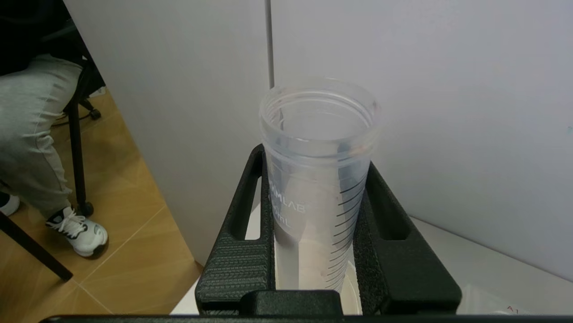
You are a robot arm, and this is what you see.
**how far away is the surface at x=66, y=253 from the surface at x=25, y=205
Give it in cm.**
About 45.7 cm, straight-line.

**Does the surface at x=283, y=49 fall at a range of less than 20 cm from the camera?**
no

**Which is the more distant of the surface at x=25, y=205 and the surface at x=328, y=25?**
The farther one is the surface at x=25, y=205.

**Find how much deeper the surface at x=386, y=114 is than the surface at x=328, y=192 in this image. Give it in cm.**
I'd say 19.2 cm.

